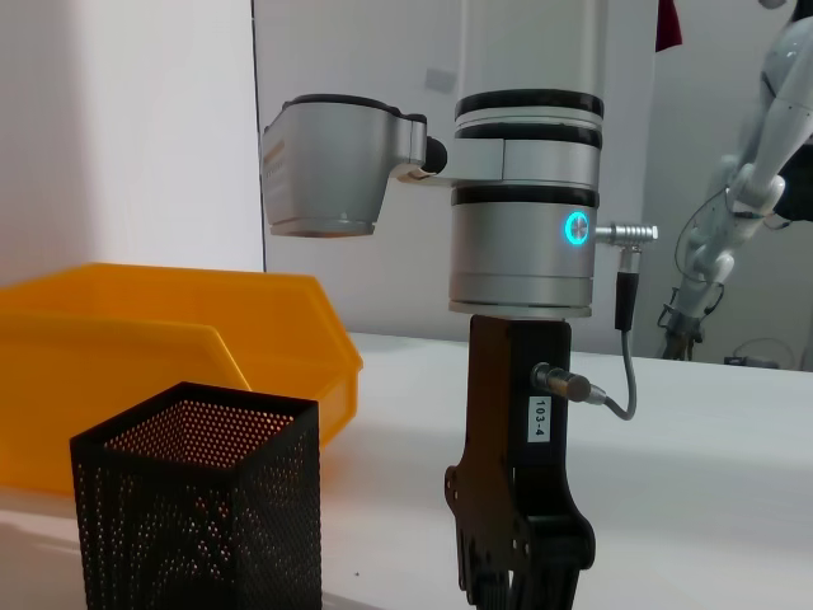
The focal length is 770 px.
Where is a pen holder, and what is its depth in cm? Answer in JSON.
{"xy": [196, 483], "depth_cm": 27.7}
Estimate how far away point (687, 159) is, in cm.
210.7
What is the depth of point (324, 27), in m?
0.80
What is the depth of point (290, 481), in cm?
31.5
